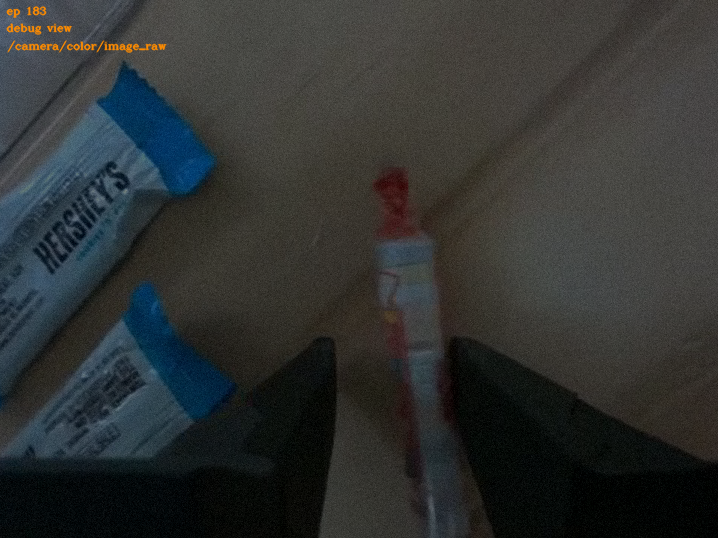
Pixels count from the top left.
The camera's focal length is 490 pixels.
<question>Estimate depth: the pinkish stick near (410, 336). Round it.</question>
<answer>10cm</answer>
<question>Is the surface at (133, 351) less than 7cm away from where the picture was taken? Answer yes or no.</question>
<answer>No</answer>
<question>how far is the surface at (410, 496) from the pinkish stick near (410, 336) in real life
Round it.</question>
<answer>4cm</answer>
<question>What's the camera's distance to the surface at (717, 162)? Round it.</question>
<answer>10cm</answer>
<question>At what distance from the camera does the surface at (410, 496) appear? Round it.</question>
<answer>11cm</answer>
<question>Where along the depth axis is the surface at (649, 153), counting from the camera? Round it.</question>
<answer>10cm</answer>
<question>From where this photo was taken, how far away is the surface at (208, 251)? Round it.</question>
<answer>12cm</answer>
